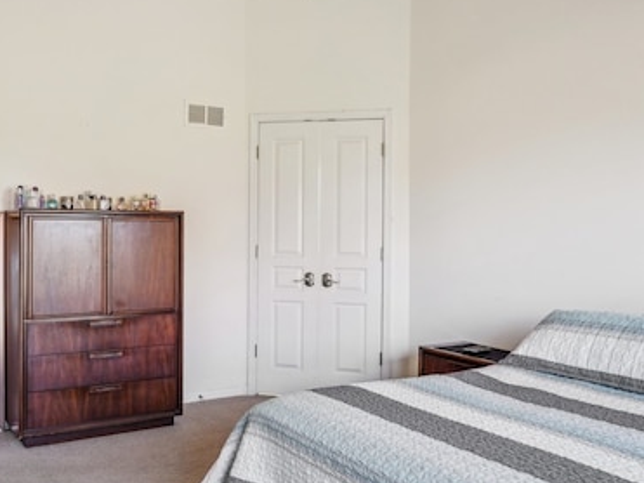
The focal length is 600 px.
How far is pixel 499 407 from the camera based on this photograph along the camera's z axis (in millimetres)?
2199

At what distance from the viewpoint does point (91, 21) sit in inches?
152

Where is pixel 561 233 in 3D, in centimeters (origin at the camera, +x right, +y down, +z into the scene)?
(126, -4, 345)

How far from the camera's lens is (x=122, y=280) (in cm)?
354

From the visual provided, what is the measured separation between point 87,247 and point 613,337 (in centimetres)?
270

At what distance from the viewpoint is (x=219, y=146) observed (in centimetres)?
442

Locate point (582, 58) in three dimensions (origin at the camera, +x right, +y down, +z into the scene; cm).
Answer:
(134, -96, 336)

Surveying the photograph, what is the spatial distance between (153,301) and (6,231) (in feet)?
3.31

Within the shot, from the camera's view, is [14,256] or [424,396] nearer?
[424,396]

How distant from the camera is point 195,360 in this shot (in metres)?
4.33

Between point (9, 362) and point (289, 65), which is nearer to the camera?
point (9, 362)

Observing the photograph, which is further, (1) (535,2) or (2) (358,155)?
(2) (358,155)

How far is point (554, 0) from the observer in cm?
347

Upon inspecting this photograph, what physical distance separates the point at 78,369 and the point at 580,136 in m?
3.07

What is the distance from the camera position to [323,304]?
4.39m

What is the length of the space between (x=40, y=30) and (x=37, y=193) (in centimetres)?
111

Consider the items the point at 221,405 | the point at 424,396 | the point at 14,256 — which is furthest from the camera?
the point at 221,405

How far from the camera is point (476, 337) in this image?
3820mm

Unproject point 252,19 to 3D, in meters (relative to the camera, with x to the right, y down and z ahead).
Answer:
(-0.54, -1.69, 4.50)

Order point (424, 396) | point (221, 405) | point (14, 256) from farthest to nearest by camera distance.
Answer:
point (221, 405), point (14, 256), point (424, 396)

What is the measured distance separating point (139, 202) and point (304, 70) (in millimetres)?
1555

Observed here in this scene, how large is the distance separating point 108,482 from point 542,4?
344 centimetres

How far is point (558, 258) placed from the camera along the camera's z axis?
3460 mm
